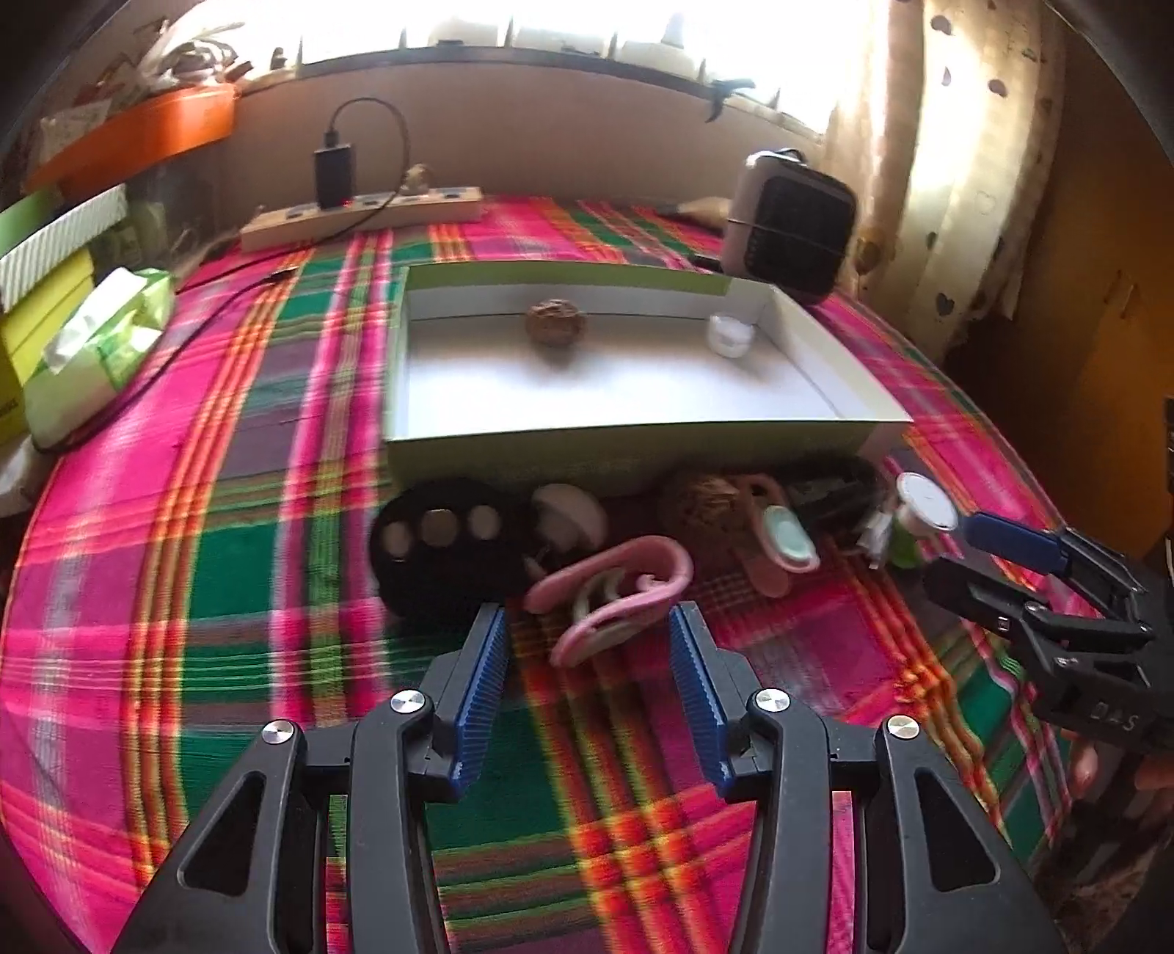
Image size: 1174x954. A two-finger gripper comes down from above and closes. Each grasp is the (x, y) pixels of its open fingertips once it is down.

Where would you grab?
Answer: [[485, 335], [619, 346]]

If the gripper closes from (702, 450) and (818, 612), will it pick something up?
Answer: Yes

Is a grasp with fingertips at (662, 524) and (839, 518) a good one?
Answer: No

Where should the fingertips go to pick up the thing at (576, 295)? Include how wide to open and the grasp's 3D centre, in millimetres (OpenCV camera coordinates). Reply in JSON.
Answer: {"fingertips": [[367, 426], [429, 420]], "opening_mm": 25, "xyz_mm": [-73, -29, 163]}

